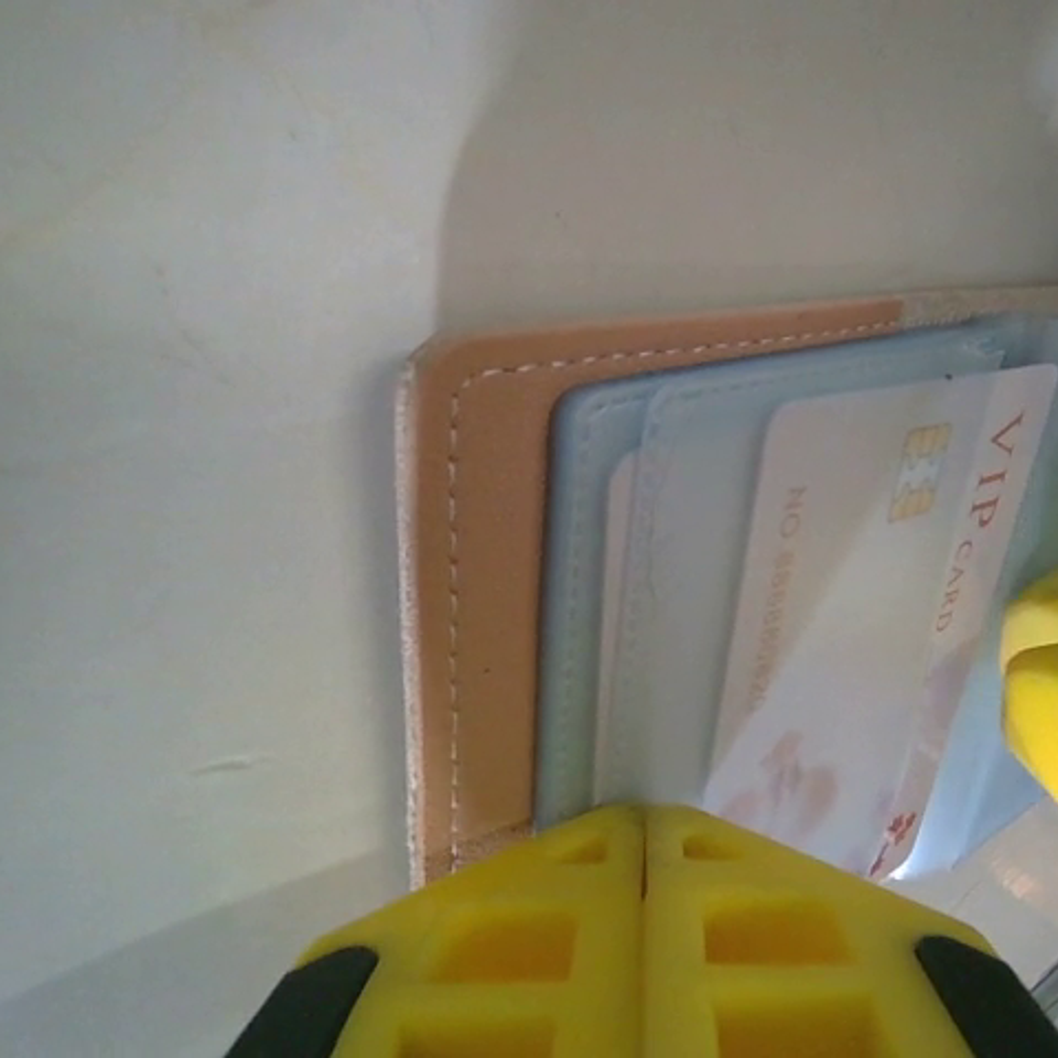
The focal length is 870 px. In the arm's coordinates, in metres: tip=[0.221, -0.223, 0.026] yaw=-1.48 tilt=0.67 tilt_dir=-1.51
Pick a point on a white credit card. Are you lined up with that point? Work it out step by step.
White credit card: pixel (851, 598)
Spot straight below the gripper: (588, 794)
Offset right in the image ≈ 0.034 m
Offset up in the image ≈ 0.018 m
Image right, in the arm's axes = (cos(yaw), sin(yaw)) = (cos(-1.48), sin(-1.48)) = (0.091, -0.996)
Image up, in the arm's axes = (-sin(yaw), cos(yaw)) = (0.996, 0.091)
Move = offset right × image right + offset up × image up = 0.034 × (0.091, -0.996) + 0.018 × (0.996, 0.091) = (0.021, -0.032) m
Target = tip + move = (0.221, -0.223) + (0.021, -0.032) = (0.242, -0.255) m
Length of the move = √(0.021² + (-0.032)²) = 0.038 m
Lined up (within 0.02 m)? 0.038 ≥ 0.02, so no
